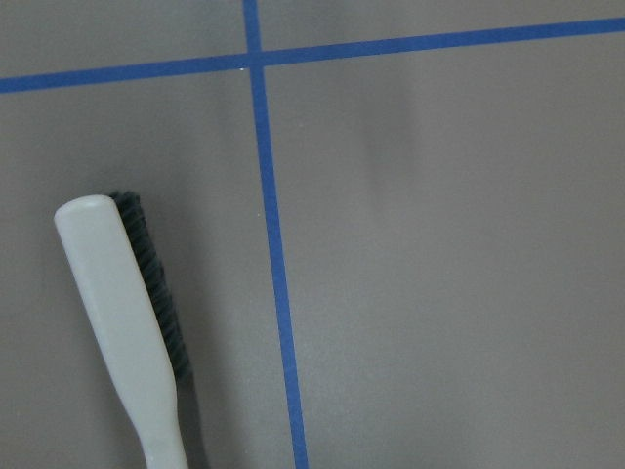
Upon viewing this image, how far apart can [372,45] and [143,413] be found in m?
0.290

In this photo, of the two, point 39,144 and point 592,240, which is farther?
point 592,240

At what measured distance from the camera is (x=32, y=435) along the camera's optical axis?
336 millimetres

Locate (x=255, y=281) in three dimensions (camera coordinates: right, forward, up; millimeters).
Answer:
(-43, 332, -36)

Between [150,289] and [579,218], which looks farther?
[579,218]

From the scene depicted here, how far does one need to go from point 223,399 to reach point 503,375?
0.215 meters

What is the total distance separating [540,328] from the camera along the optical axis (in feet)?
1.134

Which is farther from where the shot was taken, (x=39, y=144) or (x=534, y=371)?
(x=534, y=371)

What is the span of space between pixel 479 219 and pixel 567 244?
0.071 meters

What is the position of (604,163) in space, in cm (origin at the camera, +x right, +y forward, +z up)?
(21.7, 33.5, 5.2)

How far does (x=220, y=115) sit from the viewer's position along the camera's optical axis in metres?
0.319

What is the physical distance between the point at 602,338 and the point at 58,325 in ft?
1.347

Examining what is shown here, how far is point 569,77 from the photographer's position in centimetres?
32.8

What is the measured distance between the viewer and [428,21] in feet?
1.049

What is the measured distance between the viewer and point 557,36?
0.325 meters

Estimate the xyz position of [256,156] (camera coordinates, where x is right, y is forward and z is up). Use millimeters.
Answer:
(-41, 323, 55)

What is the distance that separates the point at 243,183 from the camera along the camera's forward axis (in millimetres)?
325

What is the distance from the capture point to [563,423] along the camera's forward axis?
35.4 cm

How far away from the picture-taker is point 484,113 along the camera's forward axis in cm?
32.8

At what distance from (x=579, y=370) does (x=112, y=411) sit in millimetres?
358

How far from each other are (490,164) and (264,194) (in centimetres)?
16.7
